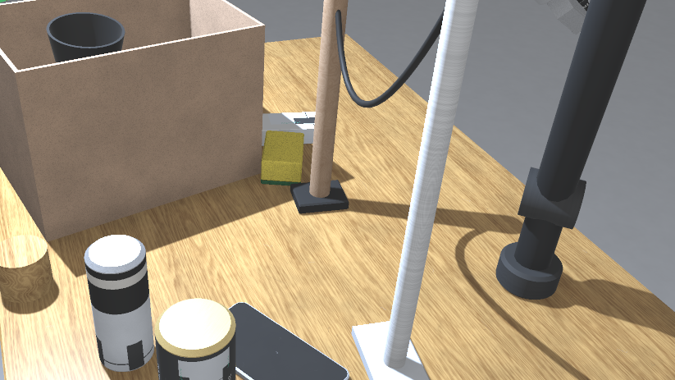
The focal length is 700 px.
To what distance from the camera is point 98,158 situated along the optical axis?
81.1cm

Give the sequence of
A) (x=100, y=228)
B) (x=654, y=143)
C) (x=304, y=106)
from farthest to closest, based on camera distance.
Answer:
(x=654, y=143) → (x=304, y=106) → (x=100, y=228)

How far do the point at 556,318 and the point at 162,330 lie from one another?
45.3cm

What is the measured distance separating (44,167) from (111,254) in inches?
8.67

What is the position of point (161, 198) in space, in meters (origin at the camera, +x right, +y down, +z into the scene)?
(-0.227, 0.011, 0.898)

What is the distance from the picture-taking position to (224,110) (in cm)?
88.9

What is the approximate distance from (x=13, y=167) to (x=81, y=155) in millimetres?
129

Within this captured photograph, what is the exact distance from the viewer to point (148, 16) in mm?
973

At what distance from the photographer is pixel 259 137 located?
95.0 centimetres

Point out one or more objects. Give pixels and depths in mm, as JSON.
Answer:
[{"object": "cylinder", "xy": [23, 268], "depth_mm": 716}, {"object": "sponge", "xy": [282, 157], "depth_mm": 951}, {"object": "phone", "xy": [280, 356], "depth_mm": 699}, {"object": "can", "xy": [120, 301], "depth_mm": 620}]

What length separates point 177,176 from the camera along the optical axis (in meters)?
0.895

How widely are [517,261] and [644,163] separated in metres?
1.954

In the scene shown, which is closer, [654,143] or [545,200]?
[545,200]

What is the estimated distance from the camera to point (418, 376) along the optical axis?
685 millimetres

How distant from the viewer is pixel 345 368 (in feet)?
2.277

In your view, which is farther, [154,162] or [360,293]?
[154,162]

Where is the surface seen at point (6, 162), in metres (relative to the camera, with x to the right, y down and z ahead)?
(-0.429, -0.035, 0.894)

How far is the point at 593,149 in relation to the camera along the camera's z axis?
2.591 metres
